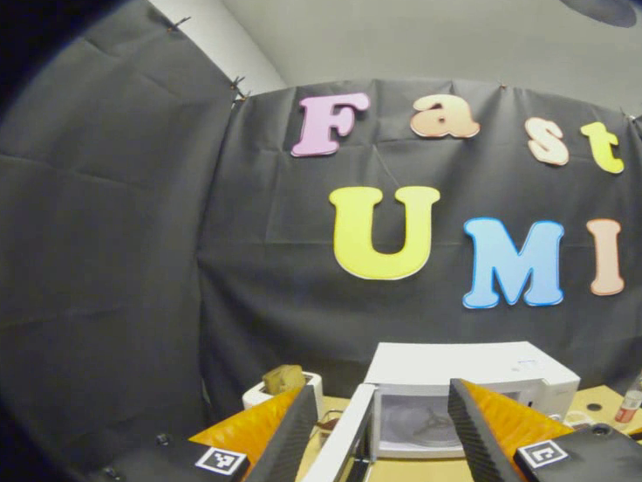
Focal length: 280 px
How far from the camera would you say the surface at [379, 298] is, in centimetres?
82.1
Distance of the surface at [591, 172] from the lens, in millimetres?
676
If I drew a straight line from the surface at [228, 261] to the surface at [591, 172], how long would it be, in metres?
1.453
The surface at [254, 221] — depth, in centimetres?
96.8
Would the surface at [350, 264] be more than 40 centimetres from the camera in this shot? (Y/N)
Y
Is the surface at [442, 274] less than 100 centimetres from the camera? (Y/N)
Y
